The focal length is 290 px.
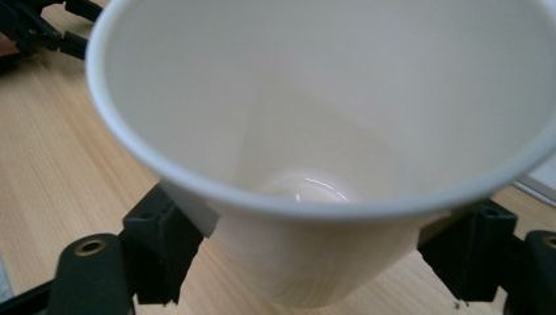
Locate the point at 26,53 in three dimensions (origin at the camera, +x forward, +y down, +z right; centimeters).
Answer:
(28.7, -10.5, -25.4)

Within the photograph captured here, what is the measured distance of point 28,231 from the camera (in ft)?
0.708

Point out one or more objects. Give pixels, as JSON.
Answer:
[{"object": "cup", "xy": [315, 124]}]

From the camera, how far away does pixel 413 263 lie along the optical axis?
0.191 meters

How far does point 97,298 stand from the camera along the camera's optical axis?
0.165ft

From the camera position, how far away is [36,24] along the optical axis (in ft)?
0.932

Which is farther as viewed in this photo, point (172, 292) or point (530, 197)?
point (530, 197)

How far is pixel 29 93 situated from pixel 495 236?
41.2cm

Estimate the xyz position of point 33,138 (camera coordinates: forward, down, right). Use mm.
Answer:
(270, -18, -233)

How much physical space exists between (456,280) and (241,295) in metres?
0.144

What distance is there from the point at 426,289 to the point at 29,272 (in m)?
0.270

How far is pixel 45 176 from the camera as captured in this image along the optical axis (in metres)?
0.245

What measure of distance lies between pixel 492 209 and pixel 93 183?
268mm

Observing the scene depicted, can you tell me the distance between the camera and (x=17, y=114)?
0.952ft

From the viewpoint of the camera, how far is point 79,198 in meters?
0.230

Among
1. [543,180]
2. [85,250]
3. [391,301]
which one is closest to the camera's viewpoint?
[85,250]

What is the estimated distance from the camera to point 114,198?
229mm

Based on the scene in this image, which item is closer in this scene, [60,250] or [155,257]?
[155,257]
